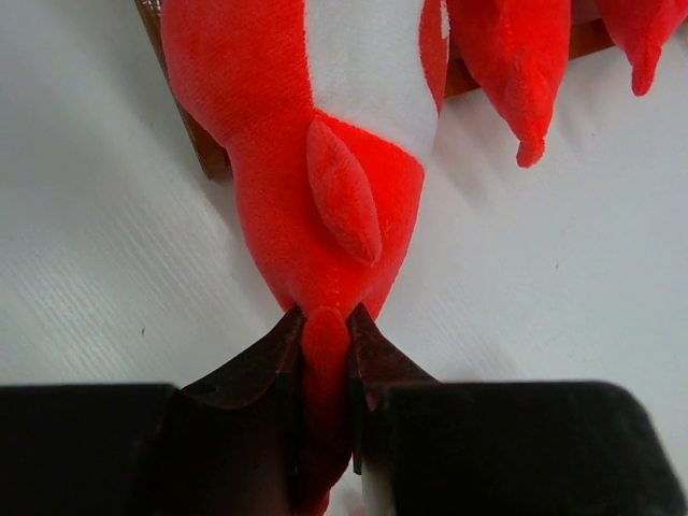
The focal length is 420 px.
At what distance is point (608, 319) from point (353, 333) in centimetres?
26.4

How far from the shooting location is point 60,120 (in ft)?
0.71

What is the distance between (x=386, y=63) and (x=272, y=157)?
0.04m

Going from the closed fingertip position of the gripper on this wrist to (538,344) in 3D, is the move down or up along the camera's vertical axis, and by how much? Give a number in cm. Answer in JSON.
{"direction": "down", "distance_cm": 3.8}

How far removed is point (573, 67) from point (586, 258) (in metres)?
0.14

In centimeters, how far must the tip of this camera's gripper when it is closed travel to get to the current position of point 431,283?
12.9

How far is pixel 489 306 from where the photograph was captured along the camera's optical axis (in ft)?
0.90

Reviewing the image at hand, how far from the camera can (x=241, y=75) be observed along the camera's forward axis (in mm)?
118

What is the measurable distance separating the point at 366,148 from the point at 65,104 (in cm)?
18.6

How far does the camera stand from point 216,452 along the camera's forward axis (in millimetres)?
51

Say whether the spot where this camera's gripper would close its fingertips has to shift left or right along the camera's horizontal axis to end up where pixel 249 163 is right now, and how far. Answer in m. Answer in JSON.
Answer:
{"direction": "left", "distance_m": 0.023}

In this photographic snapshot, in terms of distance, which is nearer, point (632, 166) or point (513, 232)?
point (513, 232)

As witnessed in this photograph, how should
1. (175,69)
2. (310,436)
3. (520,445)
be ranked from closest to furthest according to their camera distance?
(520,445) < (310,436) < (175,69)

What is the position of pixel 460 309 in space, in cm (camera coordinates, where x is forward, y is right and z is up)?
(26.8, 7.2, -2.9)

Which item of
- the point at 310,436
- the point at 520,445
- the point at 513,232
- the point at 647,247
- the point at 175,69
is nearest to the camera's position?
the point at 520,445

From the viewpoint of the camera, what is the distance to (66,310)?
0.698ft

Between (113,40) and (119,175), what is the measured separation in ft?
0.24

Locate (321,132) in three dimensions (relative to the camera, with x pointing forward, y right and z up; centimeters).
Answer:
(11.5, -0.7, 3.6)

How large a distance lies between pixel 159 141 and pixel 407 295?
167mm

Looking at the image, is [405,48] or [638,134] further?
[638,134]

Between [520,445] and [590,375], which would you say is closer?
[520,445]

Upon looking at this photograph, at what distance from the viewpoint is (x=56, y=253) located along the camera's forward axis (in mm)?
213

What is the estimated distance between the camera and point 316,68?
0.12 metres

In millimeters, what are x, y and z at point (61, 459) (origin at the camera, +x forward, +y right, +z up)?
(31, -21, -14)

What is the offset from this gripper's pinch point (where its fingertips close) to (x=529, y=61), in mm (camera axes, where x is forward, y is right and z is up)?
(36, 87, 106)

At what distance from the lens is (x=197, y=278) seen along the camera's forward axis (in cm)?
22.9

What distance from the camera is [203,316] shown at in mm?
229
